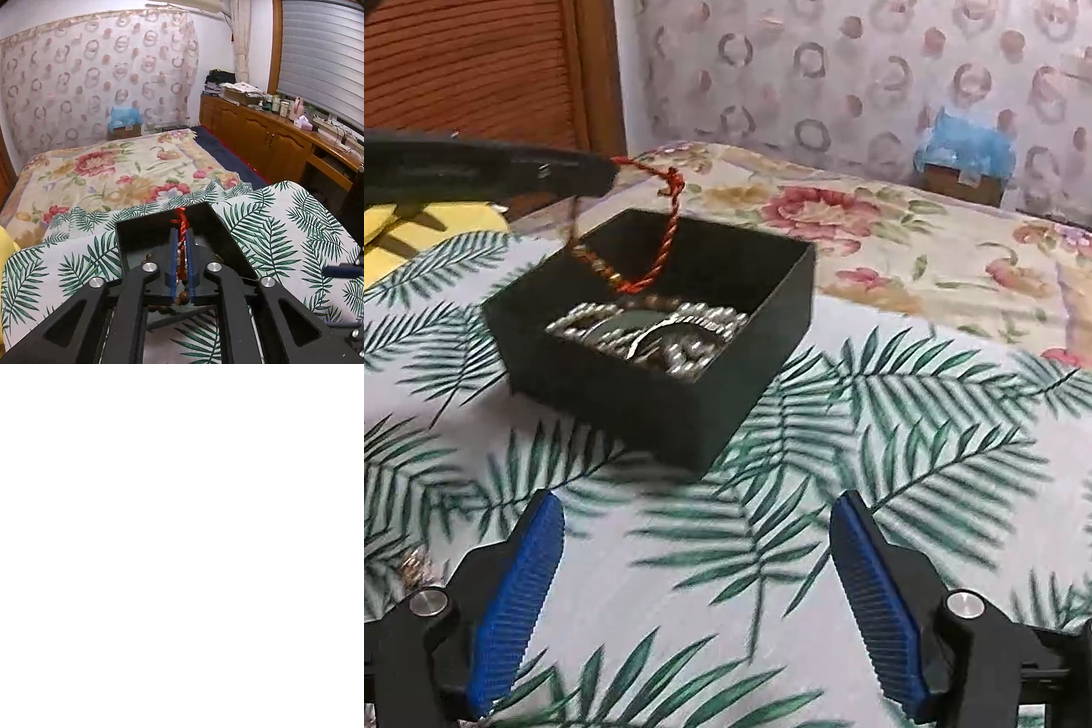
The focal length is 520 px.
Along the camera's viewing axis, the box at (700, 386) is 7.5 inches out.
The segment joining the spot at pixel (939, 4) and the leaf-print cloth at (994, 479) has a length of 76.8 inches.
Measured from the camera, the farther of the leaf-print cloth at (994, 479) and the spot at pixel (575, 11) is the spot at pixel (575, 11).
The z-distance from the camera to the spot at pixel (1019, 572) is 6.9 inches.
